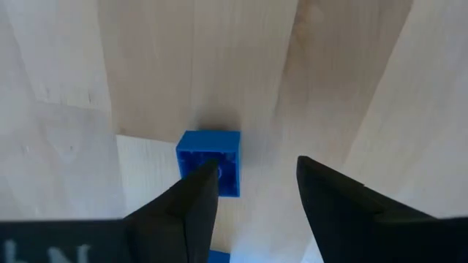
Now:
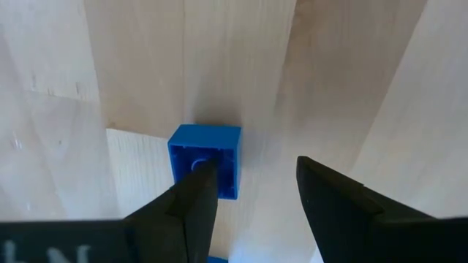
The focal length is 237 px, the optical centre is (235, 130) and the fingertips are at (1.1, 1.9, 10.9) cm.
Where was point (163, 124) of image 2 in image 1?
[170, 129]
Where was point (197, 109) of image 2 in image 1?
[201, 115]
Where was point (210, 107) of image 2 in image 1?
[213, 113]
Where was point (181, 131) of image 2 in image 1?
[187, 137]
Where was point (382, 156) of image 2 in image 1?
[370, 154]
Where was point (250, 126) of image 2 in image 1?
[250, 130]
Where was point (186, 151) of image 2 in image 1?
[192, 156]
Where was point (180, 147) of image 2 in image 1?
[188, 152]
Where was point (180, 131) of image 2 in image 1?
[186, 137]
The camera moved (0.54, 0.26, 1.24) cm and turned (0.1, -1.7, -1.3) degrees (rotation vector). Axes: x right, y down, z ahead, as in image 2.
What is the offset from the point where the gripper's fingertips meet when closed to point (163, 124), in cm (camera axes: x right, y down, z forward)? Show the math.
Match in image 1: (170, 129)
Lens distortion: small
With the camera's turn undone = (170, 129) rotated by (-0.1, 1.7, 1.3) degrees = (178, 128)
Shift in x = 178 - 163 = 15 px
Pixels from centre = 178 - 235 = -57 px
Depth = (focal length * move right - pixels from centre * move ahead) / shift = (237 * 0.54 - (-57) * 1.24) / 15 = (127.98 - (-70.68)) / 15 = 198.66 / 15 = 13.2 cm
Right of the camera = (x - centre x) * depth / focal length = (163 - 235) * 13.2 / 237 = -4.0 cm
Down from the camera = (y - centre y) * depth / focal length = (124 - 130) * 13.2 / 237 = -0.3 cm
Offset = (right, down, depth) - fingertips = (-4.0, -0.3, 13.2) - (1.1, 1.9, 10.9) = (-5.1, -2.2, 2.3) cm
Between the fingers? no
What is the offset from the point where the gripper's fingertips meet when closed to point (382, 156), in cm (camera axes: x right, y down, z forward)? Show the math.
Match in image 1: (370, 154)
Lens distortion: small
With the camera's turn undone = (370, 154) rotated by (-0.1, 1.7, 1.3) degrees = (379, 158)
Shift in x = 379 - 382 = -3 px, too small to triangulate
Estimated depth ~ 12.8 cm
Right of the camera = (x - centre x) * depth / focal length = (382 - 235) * 12.8 / 237 = 7.9 cm
Down from the camera = (y - centre y) * depth / focal length = (156 - 130) * 12.8 / 237 = 1.4 cm
Offset = (right, down, depth) - fingertips = (7.9, 1.4, 12.8) - (1.1, 1.9, 10.9) = (6.8, -0.5, 1.9) cm
Between the fingers? no
